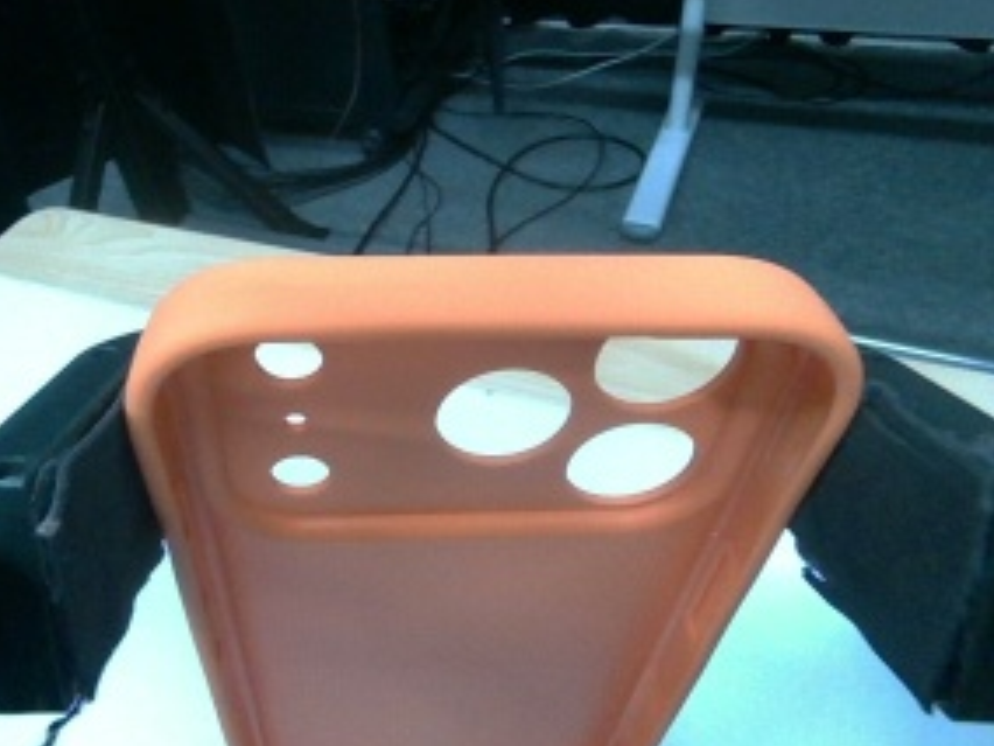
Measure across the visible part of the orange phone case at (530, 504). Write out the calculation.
True span ≈ 6.9 cm
Edge pixels: (155, 504), (796, 504)
Span in pixels = 796 − 155 = 641 px
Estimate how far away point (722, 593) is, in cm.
9.2
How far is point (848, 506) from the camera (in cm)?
8.0
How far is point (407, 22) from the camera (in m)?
1.648
